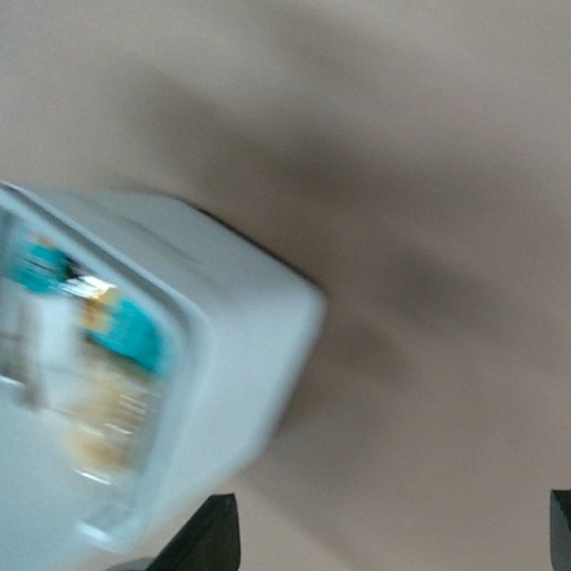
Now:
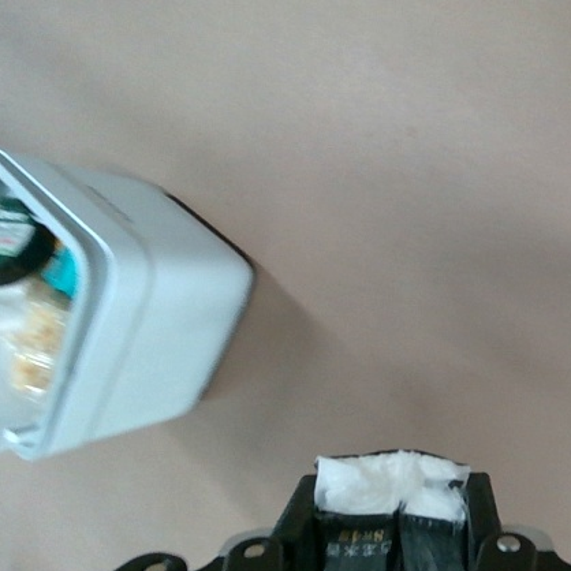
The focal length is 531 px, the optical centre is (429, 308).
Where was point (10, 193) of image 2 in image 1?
[34, 239]
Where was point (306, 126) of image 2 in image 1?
[376, 122]
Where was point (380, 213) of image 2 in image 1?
[481, 223]
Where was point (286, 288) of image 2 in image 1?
[366, 311]
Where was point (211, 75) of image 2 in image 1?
[239, 62]
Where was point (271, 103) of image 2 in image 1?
[325, 95]
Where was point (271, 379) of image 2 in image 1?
[356, 411]
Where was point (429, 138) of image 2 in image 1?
[539, 135]
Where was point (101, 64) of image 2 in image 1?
[82, 49]
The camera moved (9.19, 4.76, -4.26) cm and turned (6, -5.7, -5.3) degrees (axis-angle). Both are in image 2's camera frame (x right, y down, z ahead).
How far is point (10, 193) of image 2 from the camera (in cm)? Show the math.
Same point in image 1: (34, 239)
Lens distortion: too large to triangulate
Depth ≈ 32.0 cm
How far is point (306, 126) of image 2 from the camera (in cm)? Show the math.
Same point in image 1: (376, 122)
Lens distortion: small
With the camera's turn undone = (376, 122) rotated by (-6, 5.7, 5.3) degrees = (444, 181)
Shift in x = 444 - 306 = 138 px
Pixels from centre = 444 - 429 = 15 px
Depth = (focal length × move right - pixels from centre × move ahead) / shift = (531 × 9.19 - 15 × (-4.26)) / 138 = (4879.89 - (-63.9)) / 138 = 4943.79 / 138 = 35.8 cm
